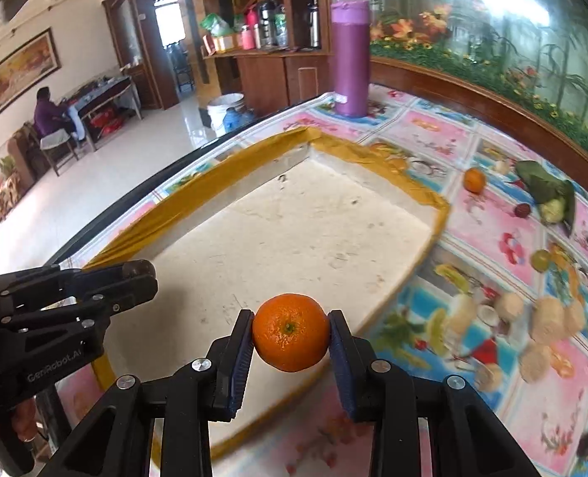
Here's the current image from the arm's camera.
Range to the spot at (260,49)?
About 50.4 in.
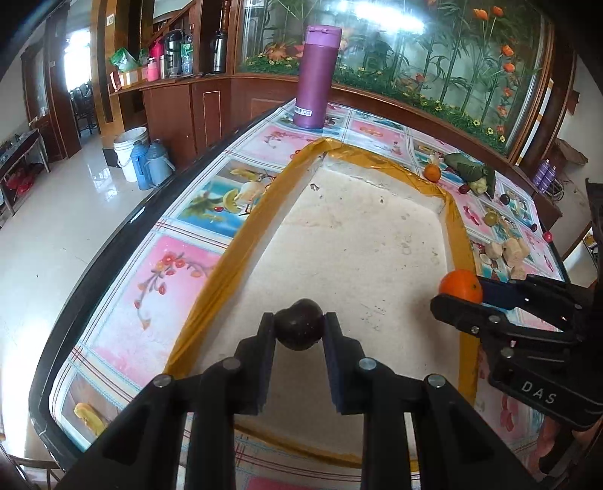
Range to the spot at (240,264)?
About 6.0 in.
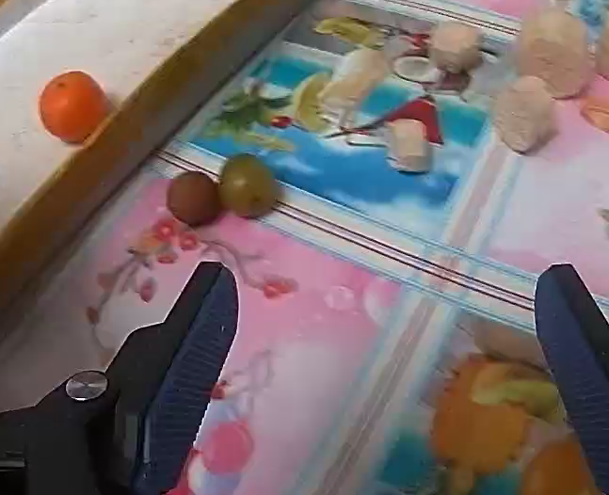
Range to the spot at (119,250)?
About 9.4 in.
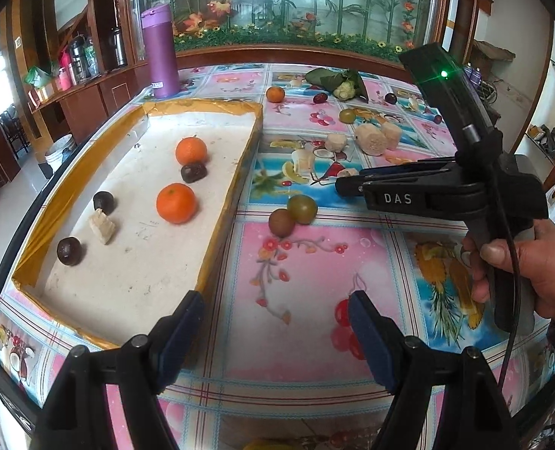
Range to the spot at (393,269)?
About 6.8 in.
